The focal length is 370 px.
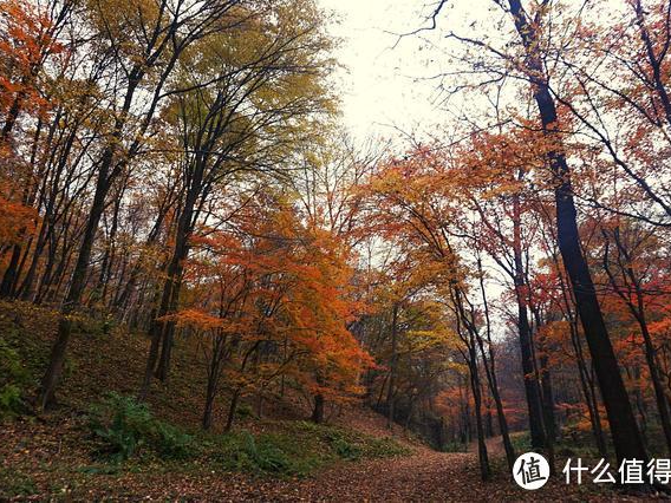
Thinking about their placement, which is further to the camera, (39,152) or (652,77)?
(39,152)

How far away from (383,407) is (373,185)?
81.1ft

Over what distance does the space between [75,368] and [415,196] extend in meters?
10.2

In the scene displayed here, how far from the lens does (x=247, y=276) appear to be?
32.7ft

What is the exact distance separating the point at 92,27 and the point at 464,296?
13.4 m

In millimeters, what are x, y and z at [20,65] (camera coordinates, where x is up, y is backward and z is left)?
(3754, -7544, 6352)

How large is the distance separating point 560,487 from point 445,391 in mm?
29468

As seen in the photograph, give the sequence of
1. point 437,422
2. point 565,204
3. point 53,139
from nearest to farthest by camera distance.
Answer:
point 565,204 < point 53,139 < point 437,422

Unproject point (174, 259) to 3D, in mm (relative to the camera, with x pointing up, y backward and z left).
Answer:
(-216, -10469, 4515)

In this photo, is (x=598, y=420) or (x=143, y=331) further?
(x=143, y=331)

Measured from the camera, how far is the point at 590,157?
21.4 feet

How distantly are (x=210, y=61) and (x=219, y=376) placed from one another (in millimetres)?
9318

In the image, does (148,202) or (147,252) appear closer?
(147,252)

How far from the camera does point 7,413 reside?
7137 millimetres

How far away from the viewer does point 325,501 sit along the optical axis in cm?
706

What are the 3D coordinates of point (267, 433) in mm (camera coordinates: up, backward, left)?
(-5913, -12109, 2200)

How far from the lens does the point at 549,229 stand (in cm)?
1016

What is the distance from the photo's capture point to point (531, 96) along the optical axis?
24.6 ft

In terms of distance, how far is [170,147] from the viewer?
34.0ft

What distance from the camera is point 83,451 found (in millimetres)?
6910

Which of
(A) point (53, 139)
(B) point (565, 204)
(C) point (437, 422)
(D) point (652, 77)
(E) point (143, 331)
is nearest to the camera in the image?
(D) point (652, 77)

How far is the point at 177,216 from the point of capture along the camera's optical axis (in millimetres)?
15016

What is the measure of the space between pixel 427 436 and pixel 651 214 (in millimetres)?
28215
